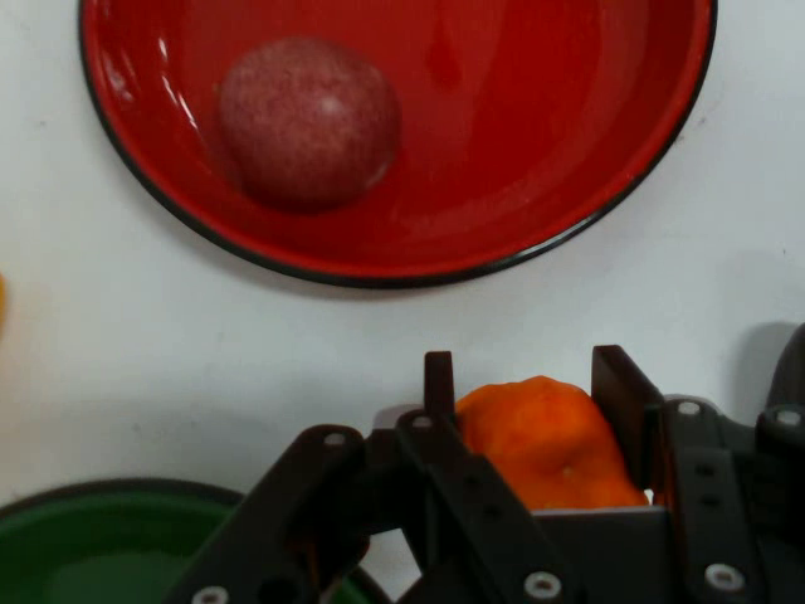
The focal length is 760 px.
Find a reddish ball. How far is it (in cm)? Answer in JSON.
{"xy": [308, 122], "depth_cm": 24.8}
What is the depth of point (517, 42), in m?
0.305
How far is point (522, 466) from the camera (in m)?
0.165
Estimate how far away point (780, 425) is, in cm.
14.1
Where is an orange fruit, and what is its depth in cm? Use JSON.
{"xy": [547, 441], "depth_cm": 16.7}
